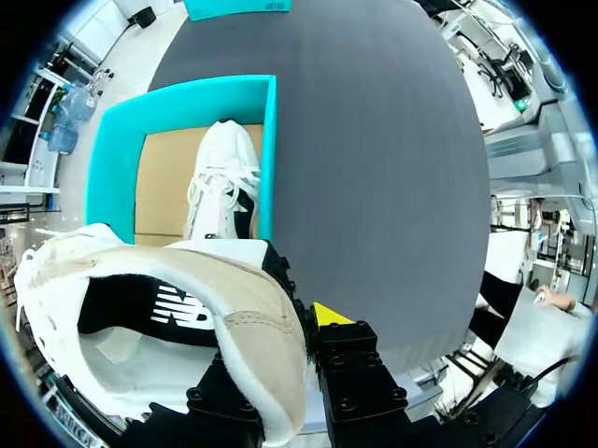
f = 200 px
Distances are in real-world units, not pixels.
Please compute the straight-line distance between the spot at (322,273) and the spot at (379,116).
Around 34.3cm

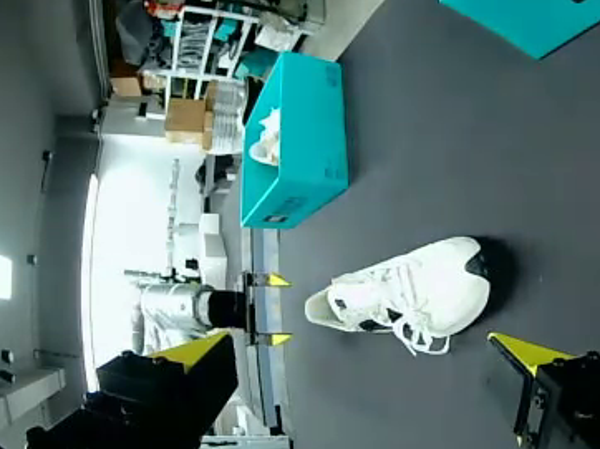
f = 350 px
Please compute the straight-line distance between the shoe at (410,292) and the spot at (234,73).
Around 418.5cm

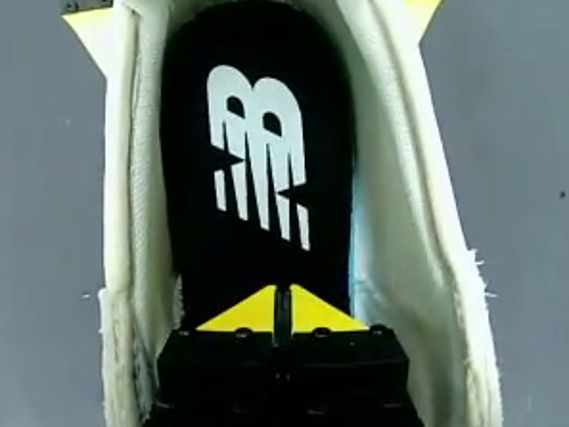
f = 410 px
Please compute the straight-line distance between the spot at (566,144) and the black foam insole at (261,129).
Around 14.8cm

